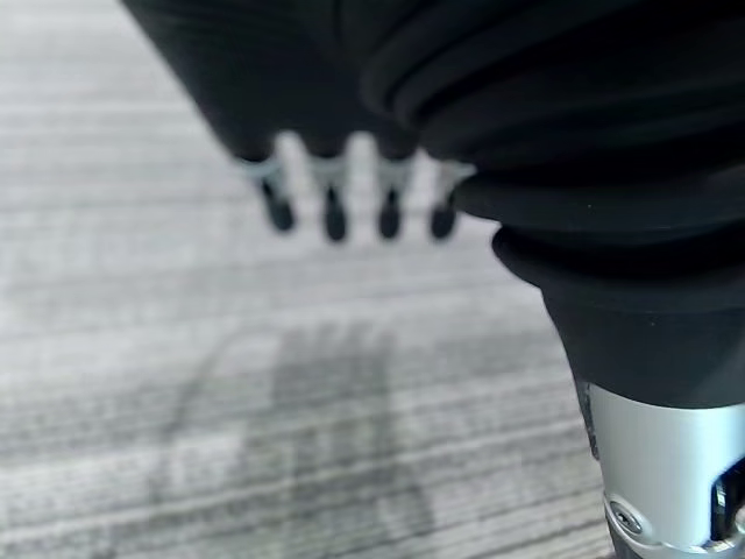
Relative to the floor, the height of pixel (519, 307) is 0 mm.
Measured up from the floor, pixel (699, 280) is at 196 mm.
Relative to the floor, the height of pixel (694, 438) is 164 mm.
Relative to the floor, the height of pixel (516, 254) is 179 mm.
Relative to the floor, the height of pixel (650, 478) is 149 mm.
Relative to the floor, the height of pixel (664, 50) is 219 mm.
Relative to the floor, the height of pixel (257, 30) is 204 mm.
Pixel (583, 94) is 212 mm above the floor.
